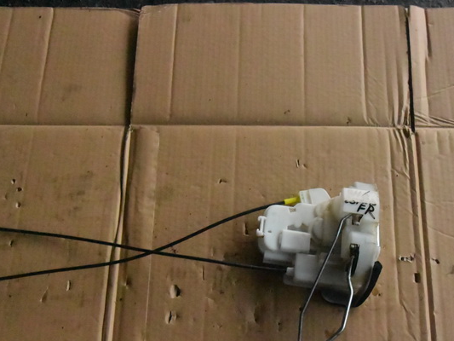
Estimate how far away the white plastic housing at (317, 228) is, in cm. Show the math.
Opposite edges: (257, 238), (380, 239)
Physical size ≈ 16.4 cm
Apparent size = √((380 − 257)² + (239 − 238)²) = 123 px
Focal length ≈ 660 px
Distance = focal length × physical size / apparent size = 660 × 16.4 / 123 = 88.0 cm
